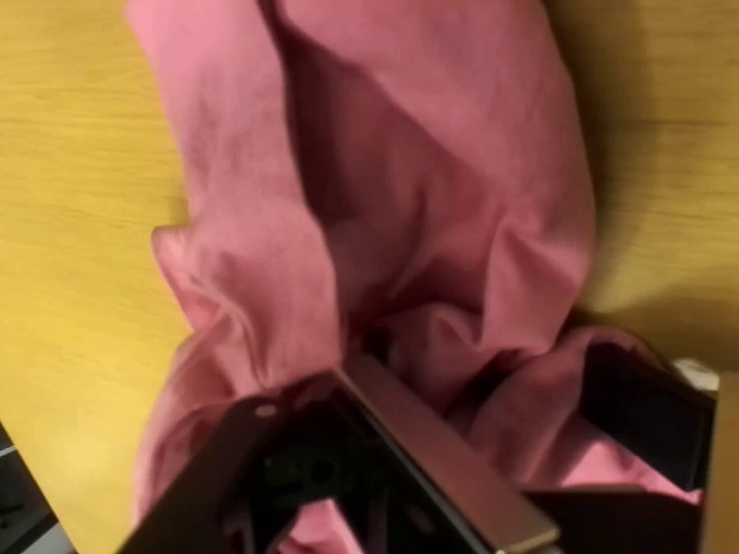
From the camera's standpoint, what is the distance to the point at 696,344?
0.142 meters

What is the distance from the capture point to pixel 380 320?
0.491ft

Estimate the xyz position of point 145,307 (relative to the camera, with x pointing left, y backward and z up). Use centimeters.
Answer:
(10.9, -27.9, -1.5)

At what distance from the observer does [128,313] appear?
0.956 feet

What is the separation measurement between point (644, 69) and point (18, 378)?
45.7cm

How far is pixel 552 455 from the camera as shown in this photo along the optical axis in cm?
14.4

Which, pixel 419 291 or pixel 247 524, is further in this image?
pixel 419 291

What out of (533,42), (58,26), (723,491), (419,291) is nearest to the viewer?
(723,491)

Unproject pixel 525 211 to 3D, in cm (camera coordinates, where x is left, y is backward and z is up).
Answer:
(-3.6, -12.9, 1.5)

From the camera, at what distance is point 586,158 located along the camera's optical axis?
13.5 cm

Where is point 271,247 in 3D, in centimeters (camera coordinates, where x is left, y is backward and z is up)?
(2.4, -13.9, 0.7)

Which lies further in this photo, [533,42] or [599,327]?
[599,327]

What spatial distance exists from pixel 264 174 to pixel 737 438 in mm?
112

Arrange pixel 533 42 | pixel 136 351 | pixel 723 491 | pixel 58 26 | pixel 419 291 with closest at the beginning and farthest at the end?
pixel 723 491 → pixel 533 42 → pixel 419 291 → pixel 58 26 → pixel 136 351

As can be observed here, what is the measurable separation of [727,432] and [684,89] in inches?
2.75

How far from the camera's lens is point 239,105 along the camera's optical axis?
0.137 metres

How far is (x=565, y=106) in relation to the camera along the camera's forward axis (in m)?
0.121

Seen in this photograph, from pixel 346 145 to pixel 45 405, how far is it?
1.282 feet

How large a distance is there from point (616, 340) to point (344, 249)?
0.078m

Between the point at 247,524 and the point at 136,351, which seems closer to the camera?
the point at 247,524

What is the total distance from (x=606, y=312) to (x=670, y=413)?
0.037 meters

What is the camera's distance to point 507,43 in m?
0.119

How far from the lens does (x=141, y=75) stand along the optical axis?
7.88 inches
